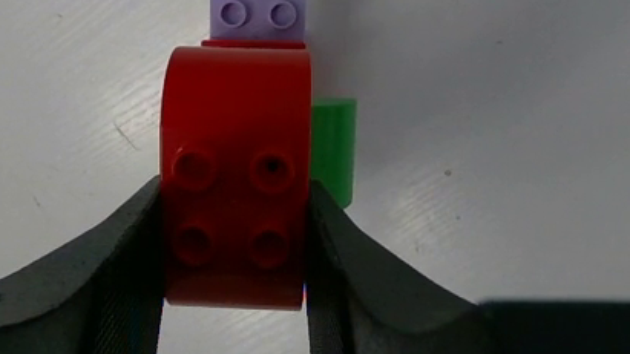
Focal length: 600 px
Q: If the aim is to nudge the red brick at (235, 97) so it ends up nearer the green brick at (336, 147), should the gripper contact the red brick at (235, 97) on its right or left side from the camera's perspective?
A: left
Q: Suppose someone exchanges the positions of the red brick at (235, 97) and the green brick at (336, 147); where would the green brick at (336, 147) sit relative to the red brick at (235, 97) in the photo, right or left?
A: left
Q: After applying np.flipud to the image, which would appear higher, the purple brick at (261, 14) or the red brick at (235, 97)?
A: the red brick
